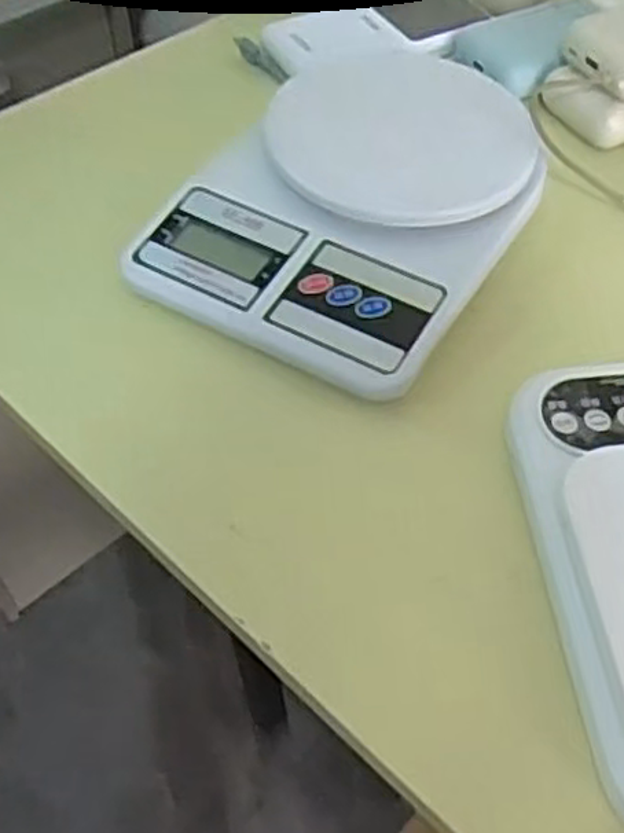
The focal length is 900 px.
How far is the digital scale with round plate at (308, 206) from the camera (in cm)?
47.0
